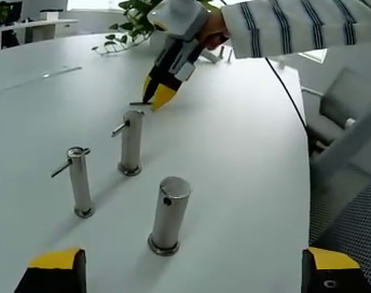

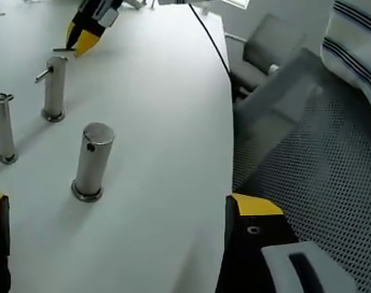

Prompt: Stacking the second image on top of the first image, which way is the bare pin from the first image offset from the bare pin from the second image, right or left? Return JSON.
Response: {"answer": "right"}

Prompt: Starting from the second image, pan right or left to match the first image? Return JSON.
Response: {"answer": "left"}

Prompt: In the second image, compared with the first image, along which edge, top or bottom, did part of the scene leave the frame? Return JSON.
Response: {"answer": "top"}

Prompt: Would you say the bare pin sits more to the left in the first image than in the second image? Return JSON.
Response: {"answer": "no"}

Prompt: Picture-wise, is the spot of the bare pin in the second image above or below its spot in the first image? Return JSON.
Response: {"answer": "above"}

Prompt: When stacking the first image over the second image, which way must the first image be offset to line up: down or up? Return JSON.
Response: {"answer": "up"}

